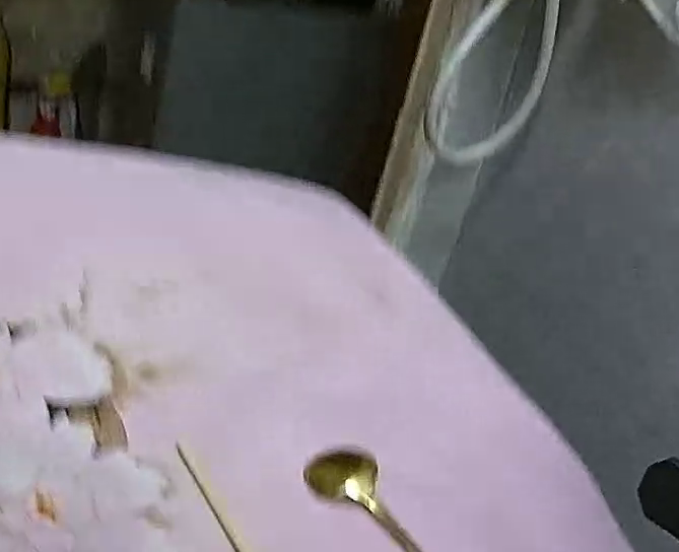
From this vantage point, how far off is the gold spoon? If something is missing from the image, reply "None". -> I'd say 8.8 in.
